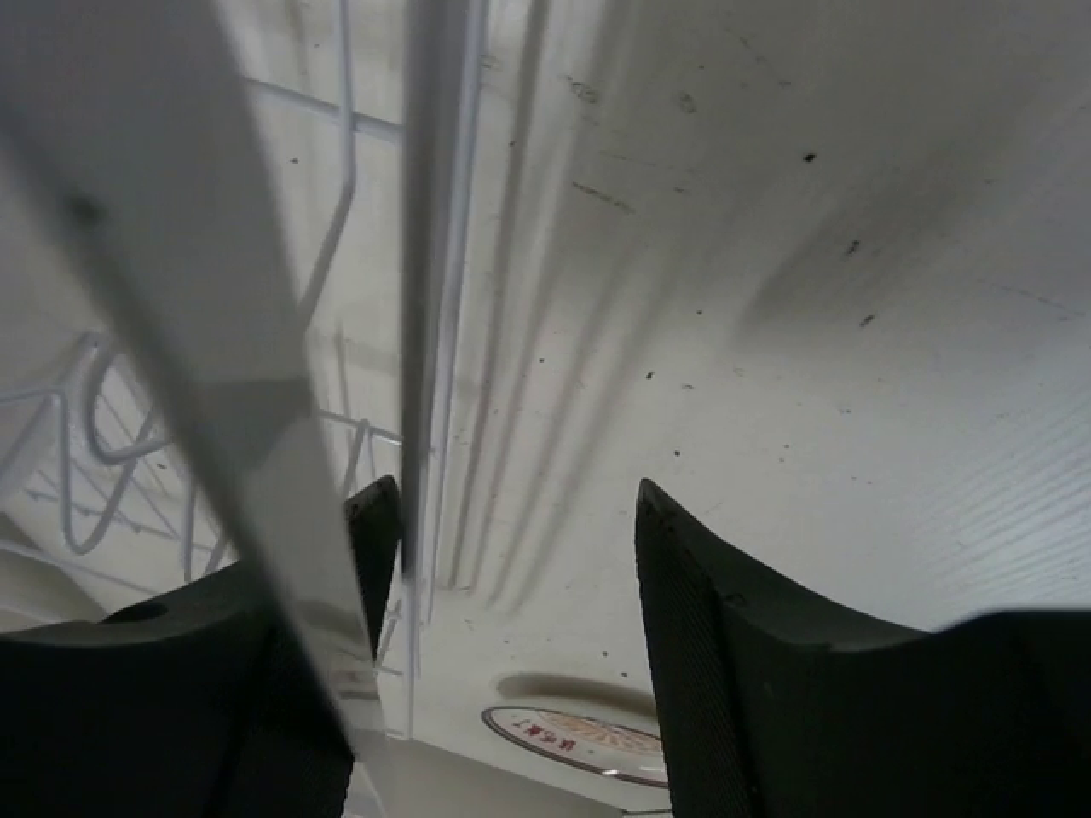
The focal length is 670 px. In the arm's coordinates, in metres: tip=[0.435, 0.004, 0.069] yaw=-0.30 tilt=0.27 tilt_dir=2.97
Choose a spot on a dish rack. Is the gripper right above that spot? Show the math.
Dish rack: pixel (115, 478)
Going straight down, the gripper lands at: (580, 319)
Gap right in the image ≈ -0.262 m
Gap up in the image ≈ -0.192 m
Image right, in the arm's axes = (cos(yaw), sin(yaw)) = (cos(-0.30), sin(-0.30)) = (0.955, -0.296)
Image up, in the arm's axes = (-sin(yaw), cos(yaw)) = (0.296, 0.955)
Move = gap right × image right + gap up × image up = -0.262 × (0.955, -0.296) + (-0.192) × (0.296, 0.955) = (-0.307, -0.106) m
Target = tip + move = (0.435, 0.004) + (-0.307, -0.106) = (0.128, -0.102) m
Length of the move = √((-0.307)² + (-0.106)²) = 0.325 m
Lined up (within 0.02 m)? 0.325 ≥ 0.02, so no
